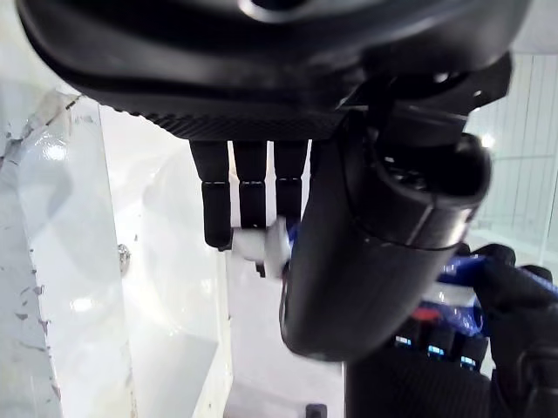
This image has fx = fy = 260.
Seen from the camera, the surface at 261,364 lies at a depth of 702 millimetres.
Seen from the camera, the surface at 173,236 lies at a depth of 534 millimetres.
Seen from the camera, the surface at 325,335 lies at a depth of 84 millimetres.
